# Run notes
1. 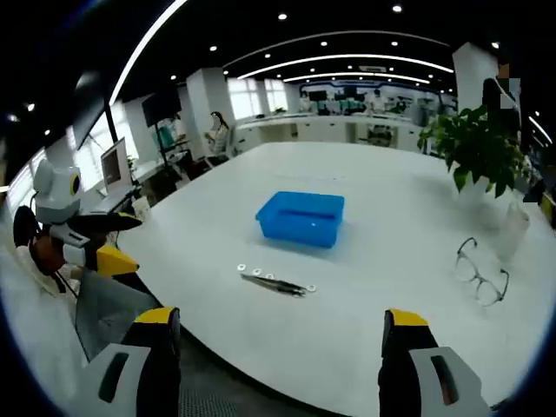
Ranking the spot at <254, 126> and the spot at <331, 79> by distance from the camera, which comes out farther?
The spot at <331, 79> is further.
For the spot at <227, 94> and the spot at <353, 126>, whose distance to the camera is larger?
The more distant is the spot at <227, 94>.
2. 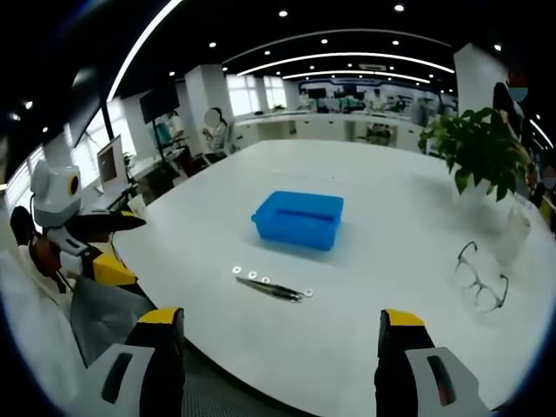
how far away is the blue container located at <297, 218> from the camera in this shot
Depth: 0.41 m.
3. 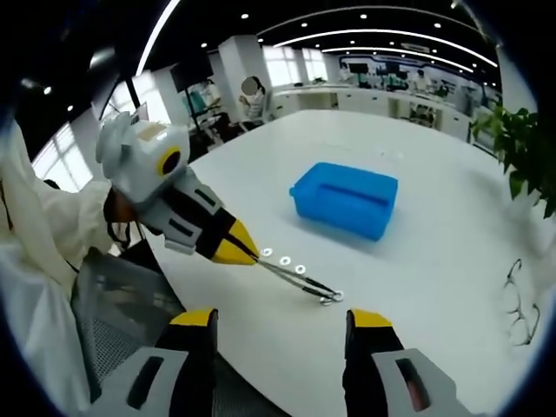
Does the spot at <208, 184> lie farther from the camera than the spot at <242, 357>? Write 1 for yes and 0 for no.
1
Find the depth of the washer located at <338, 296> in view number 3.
It's 0.21 m away.
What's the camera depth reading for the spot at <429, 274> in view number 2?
The depth is 0.23 m.
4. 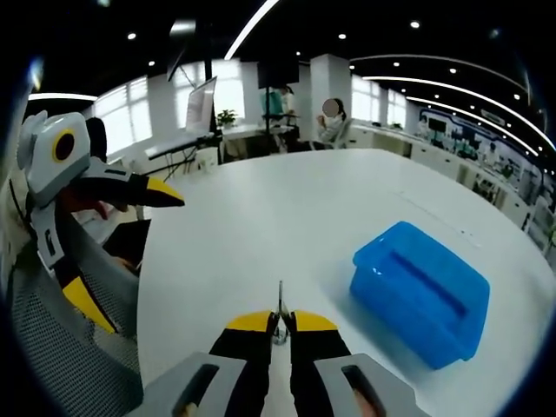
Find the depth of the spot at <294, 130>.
I'd estimate 2.28 m.
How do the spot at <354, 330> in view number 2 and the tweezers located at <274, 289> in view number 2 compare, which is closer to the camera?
The spot at <354, 330> in view number 2 is closer to the camera.
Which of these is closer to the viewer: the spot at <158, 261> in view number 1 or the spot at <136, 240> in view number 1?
The spot at <158, 261> in view number 1, it seems.
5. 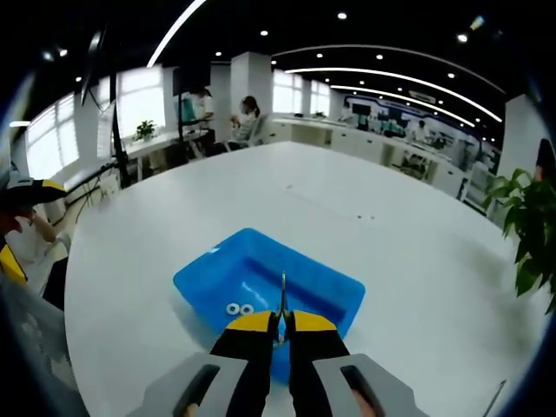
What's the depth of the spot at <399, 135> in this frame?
Looks like 3.82 m.
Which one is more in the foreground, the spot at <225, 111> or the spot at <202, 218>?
Looks like the spot at <202, 218>.
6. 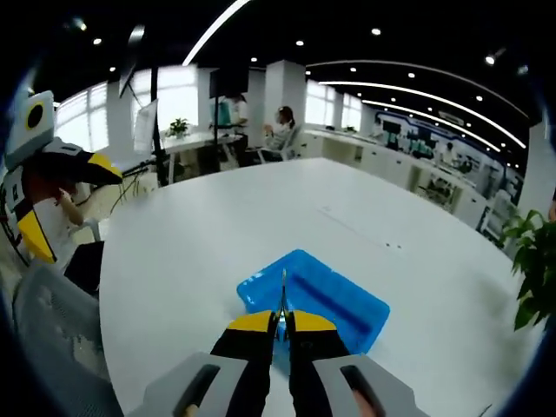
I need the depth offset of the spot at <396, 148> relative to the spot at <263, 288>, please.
By about 3.89 m.
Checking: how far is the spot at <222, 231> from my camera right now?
The spot at <222, 231> sits about 0.38 m away.
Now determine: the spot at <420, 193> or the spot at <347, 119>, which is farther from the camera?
The spot at <347, 119> is the more distant one.
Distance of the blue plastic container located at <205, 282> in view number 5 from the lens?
0.20 m, roughly.
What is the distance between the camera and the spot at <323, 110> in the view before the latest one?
Approximately 5.30 m.
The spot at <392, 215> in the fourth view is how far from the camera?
About 0.31 m.
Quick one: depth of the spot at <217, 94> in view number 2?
I'd say 3.29 m.
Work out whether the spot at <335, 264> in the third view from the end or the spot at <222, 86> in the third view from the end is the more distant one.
The spot at <222, 86> in the third view from the end is deeper.
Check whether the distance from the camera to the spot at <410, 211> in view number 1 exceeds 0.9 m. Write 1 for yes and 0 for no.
0
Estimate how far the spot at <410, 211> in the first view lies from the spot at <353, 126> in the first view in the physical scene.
It comes to 2.92 m.
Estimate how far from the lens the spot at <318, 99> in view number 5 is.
5.06 m or so.
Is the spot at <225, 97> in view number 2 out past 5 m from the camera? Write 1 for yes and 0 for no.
0
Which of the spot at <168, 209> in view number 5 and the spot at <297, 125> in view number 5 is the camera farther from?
The spot at <297, 125> in view number 5 is the farther one.
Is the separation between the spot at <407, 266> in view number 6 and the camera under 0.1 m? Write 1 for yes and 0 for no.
0
